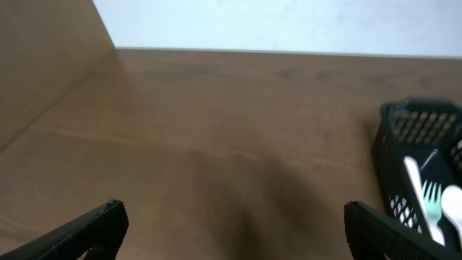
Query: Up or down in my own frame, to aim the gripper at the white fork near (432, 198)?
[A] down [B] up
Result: [A] down
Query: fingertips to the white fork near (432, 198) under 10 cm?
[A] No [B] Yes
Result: [A] No
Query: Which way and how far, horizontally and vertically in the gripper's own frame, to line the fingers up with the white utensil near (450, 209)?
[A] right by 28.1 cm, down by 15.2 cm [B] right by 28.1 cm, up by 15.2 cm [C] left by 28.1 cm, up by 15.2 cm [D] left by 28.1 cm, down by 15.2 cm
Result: [A] right by 28.1 cm, down by 15.2 cm
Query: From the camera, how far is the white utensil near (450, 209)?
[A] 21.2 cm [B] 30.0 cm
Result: [B] 30.0 cm
